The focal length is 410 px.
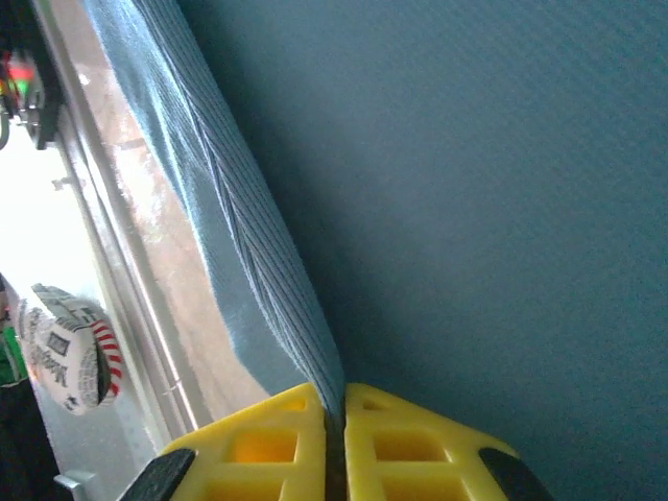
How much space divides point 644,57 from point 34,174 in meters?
0.420

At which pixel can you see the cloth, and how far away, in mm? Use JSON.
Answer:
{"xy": [470, 188], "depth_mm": 85}

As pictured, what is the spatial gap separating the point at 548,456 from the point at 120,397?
293 mm

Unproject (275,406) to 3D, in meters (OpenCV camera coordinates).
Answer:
(-0.010, 0.029, 0.078)

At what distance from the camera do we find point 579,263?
0.073 metres

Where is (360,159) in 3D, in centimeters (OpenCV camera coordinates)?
(0.8, -2.3, 10.3)

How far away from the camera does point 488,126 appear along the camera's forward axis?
7.9 centimetres

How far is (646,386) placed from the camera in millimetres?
70

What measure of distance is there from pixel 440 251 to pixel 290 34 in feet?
0.233

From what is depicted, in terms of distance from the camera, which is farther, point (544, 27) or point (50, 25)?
point (50, 25)

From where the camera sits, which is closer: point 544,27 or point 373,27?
point 544,27

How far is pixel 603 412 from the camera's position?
2.97 inches

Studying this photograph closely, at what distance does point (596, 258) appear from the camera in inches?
2.80

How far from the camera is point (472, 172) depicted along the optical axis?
0.084 m

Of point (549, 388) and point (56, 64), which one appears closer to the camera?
point (549, 388)

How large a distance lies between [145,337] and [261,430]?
197 mm

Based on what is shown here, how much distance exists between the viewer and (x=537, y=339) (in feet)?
0.266

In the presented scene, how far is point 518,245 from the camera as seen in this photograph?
8.0 cm
